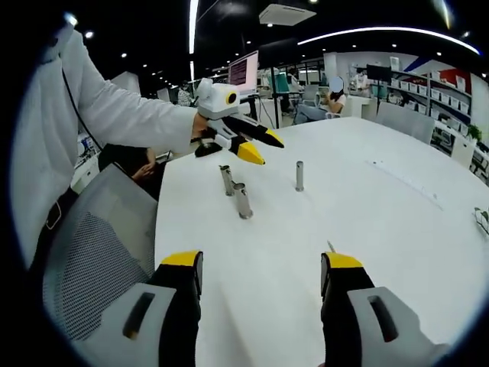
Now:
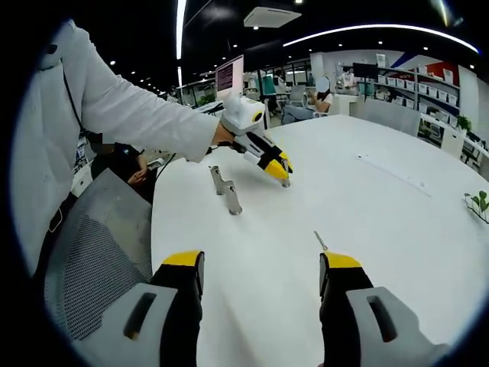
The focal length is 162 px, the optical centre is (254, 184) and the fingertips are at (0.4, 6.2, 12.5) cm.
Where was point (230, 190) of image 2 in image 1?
[241, 193]
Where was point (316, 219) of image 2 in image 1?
[326, 223]
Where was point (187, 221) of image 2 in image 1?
[194, 221]
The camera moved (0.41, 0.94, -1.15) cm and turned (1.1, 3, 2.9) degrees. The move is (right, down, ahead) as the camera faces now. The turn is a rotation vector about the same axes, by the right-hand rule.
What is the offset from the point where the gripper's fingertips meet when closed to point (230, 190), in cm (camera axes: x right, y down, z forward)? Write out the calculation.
Same point in image 1: (241, 193)
Lens distortion: small
Without the rotation = (241, 193) rotated by (-1.1, -3, -2.9) degrees = (233, 197)
Shift in y = 197 − 190 = 7 px, too small to triangulate
Estimated depth ≈ 26.9 cm
Right of the camera = (x − centre x) × depth / focal length = (230 − 254) × 26.9 / 162 = -4.0 cm
Down from the camera = (y − centre y) × depth / focal length = (190 − 184) × 26.9 / 162 = 1.0 cm
Offset = (right, down, depth) − fingertips = (-4.0, 1.0, 26.9) − (0.4, 6.2, 12.5) = (-4.4, -5.2, 14.4) cm
Is that point where the fingertips would close? no
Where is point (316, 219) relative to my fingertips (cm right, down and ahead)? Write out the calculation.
Same point in image 1: (326, 223)
Lens distortion: small
Without the rotation = (326, 223) rotated by (-1.1, -3, -2.9) degrees = (318, 222)
Shift in y = 222 − 219 = 3 px, too small to triangulate
Estimated depth ≈ 25.9 cm
Right of the camera ≈ 10.7 cm
Down from the camera ≈ 5.9 cm
Offset = (right, down, depth) − fingertips = (10.7, 5.9, 25.9) − (0.4, 6.2, 12.5) = (10.3, -0.3, 13.4) cm
Is that point where the fingertips would close? no
